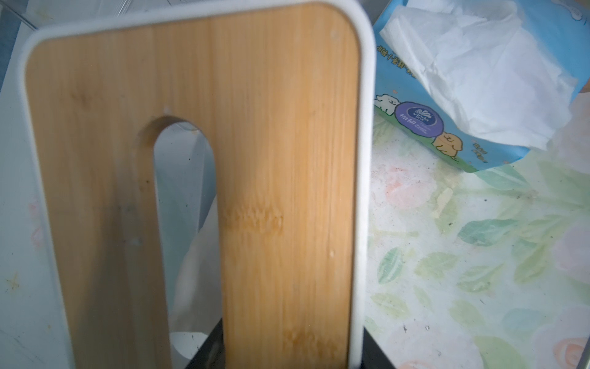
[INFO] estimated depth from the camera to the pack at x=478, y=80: 0.118 m
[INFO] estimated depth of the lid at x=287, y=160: 0.057 m
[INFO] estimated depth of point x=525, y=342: 0.184 m
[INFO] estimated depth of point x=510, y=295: 0.186 m
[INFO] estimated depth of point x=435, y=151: 0.191 m
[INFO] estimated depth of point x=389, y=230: 0.201 m
